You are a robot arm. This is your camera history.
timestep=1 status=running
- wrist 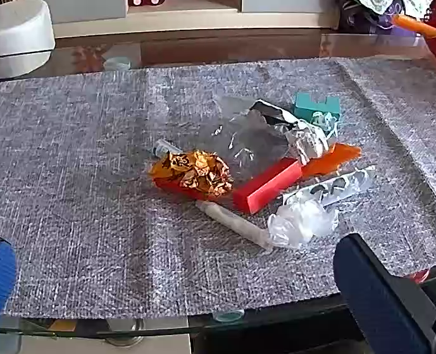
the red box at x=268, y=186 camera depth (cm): 36.8
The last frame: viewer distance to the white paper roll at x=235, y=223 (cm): 35.2
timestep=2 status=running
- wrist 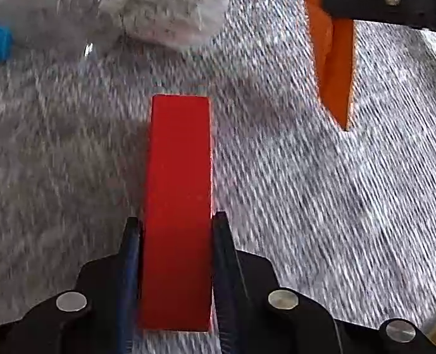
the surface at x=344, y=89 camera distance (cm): 15.4
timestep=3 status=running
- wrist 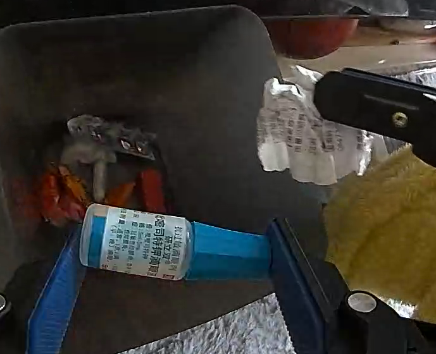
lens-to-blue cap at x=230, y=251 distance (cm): 11.3
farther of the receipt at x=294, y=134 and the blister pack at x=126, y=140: blister pack
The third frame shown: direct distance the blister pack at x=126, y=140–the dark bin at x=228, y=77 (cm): 8.0
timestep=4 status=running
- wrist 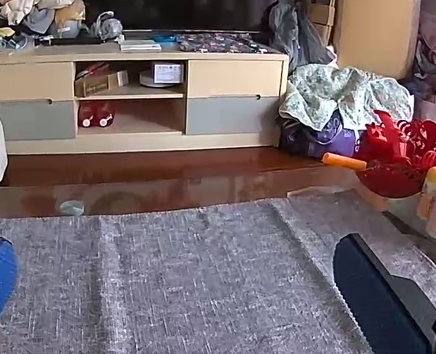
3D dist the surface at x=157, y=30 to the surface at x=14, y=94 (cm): 82.1
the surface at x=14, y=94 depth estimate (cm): 151.1
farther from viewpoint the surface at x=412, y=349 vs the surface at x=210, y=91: surface at x=210, y=91
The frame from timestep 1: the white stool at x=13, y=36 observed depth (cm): 112.5
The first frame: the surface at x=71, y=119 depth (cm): 47.1
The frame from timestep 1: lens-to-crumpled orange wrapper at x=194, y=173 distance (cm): 34.4
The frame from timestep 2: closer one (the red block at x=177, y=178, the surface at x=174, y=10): red block at x=177, y=178
